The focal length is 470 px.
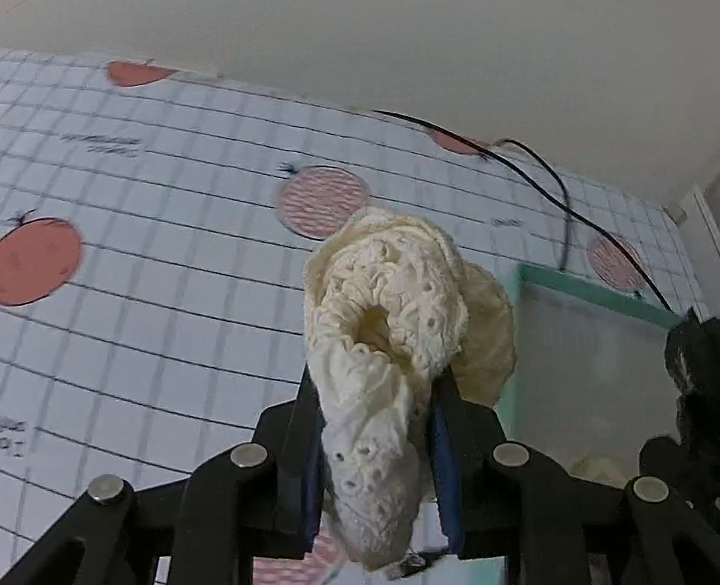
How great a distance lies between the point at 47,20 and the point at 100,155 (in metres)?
0.20

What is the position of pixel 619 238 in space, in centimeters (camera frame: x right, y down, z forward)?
(23.9, -4.6, 38.3)

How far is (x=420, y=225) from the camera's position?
0.12 m

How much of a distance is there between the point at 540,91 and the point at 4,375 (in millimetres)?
490

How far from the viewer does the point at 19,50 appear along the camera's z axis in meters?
0.34

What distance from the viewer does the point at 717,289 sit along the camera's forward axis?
1.380 feet

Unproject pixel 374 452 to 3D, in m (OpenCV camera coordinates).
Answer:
(0.003, 0.031, 0.086)

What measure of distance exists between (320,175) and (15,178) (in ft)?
0.74

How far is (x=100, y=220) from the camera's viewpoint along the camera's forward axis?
262 mm

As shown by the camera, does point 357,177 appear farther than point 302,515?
Yes

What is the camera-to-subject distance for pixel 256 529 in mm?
71

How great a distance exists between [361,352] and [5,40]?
0.51 m

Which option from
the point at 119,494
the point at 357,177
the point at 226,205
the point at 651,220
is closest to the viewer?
the point at 119,494

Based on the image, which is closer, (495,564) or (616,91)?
(495,564)

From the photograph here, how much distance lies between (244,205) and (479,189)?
0.19 m

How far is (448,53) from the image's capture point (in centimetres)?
38.2

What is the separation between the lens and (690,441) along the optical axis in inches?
5.79

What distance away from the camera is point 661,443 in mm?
148

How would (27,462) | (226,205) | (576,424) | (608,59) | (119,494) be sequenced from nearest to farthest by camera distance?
(119,494) < (27,462) < (576,424) < (226,205) < (608,59)

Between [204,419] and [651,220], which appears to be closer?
[204,419]

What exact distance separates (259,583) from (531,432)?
0.17m

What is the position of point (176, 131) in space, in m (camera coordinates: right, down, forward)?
(-0.138, -0.117, 0.315)

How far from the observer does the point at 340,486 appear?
8.5 centimetres
